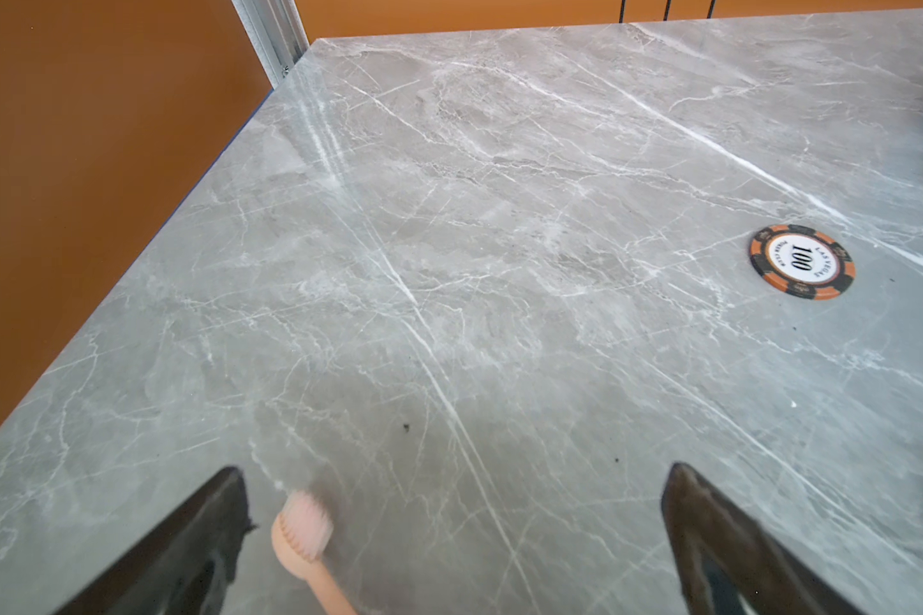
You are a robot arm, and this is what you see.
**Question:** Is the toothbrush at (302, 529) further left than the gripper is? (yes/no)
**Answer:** Yes.

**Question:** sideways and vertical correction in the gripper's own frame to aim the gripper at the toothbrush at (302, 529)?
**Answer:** Go 5.2 cm left and 5.7 cm down.

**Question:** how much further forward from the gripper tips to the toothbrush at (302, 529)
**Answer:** 2.6 cm in the pointing direction.

